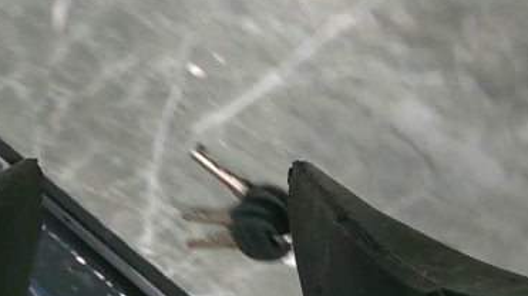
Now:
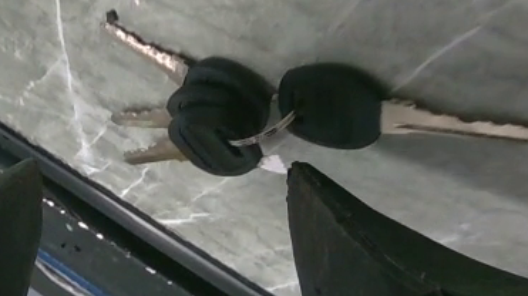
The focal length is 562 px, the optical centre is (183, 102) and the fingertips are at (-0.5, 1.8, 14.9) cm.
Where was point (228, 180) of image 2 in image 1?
[258, 268]
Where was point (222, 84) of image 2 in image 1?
[271, 202]
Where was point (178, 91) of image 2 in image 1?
[240, 202]
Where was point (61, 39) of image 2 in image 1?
[156, 156]
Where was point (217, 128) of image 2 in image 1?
[264, 226]
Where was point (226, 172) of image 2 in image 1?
[263, 259]
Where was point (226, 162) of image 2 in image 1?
[265, 251]
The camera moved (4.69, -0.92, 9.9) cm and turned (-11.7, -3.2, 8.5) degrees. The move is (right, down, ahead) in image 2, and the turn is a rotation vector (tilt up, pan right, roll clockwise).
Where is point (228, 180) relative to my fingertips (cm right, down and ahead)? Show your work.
Same point in image 1: (258, 268)
Lens distortion: small
With the camera's turn undone = (258, 268) rotated by (11.7, 3.2, -8.5) degrees = (302, 135)
Parallax in x = 302 − 228 = 74 px
Pixels from centre = 302 − 183 = 119 px
Depth = (focal length × move right − pixels from centre × move ahead) / parallax = (562 × 4.69 − 119 × 9.9) / 74 = (2635.78 − 1178.1) / 74 = 1457.68 / 74 = 19.7 cm
Right of the camera = (x − centre x) × depth / focal length = (228 − 183) × 19.7 / 562 = 1.6 cm
Down from the camera = (y − centre y) × depth / focal length = (180 − 102) × 19.7 / 562 = 2.7 cm
Offset = (right, down, depth) − fingertips = (1.6, 2.7, 19.7) − (-0.5, 1.8, 14.9) = (2.1, 0.9, 4.8) cm
Between the fingers? no
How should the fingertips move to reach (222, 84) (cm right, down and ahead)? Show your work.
Same point in image 1: (271, 202)
Lens distortion: small
With the camera's turn undone = (271, 202) rotated by (11.7, 3.2, -8.5) degrees = (307, 71)
Parallax in x = 307 − 222 = 85 px
Pixels from centre = 307 − 183 = 124 px
Depth = (focal length × move right − pixels from centre × move ahead) / parallax = (562 × 4.69 − 124 × 9.9) / 85 = (2635.78 − 1227.6) / 85 = 1408.18 / 85 = 16.6 cm
Right of the camera = (x − centre x) × depth / focal length = (222 − 183) × 16.6 / 562 = 1.2 cm
Down from the camera = (y − centre y) × depth / focal length = (84 − 102) × 16.6 / 562 = -0.5 cm
Offset = (right, down, depth) − fingertips = (1.2, -0.5, 16.6) − (-0.5, 1.8, 14.9) = (1.7, -2.3, 1.7) cm
Between the fingers? no
